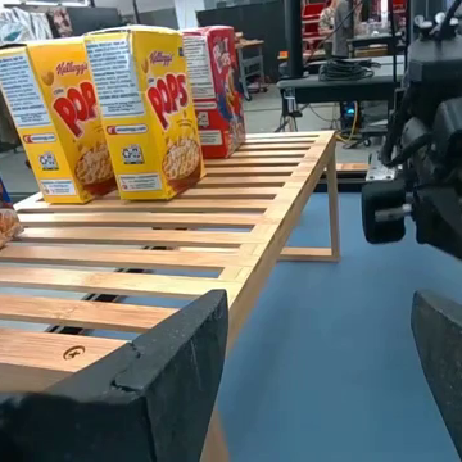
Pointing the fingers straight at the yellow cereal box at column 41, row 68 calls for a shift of 187 mm left and 67 mm up.
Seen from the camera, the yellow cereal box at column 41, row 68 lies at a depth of 300 mm.
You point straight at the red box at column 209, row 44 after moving 79 mm left and 90 mm up.
